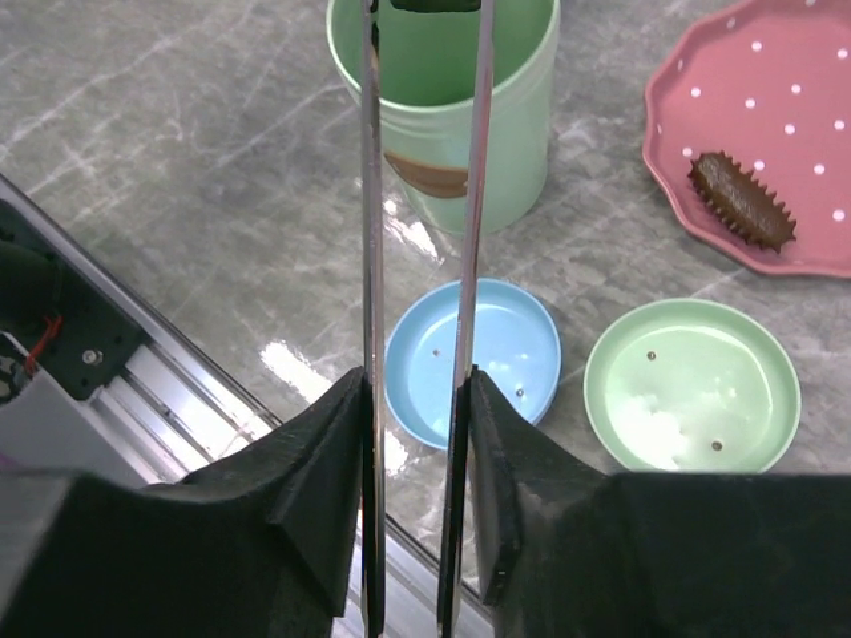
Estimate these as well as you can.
Operator: How far forward must the end effector still travel before its fingertips come level with the pink plate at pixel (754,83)?
[1] 1.17m
[2] 0.55m
[3] 0.26m
[4] 2.47m
Robot: 3
Operator: How far is the pink plate laterally from where the fingertips are?
[1] right: 0.22m
[2] left: 0.22m
Robot: 1
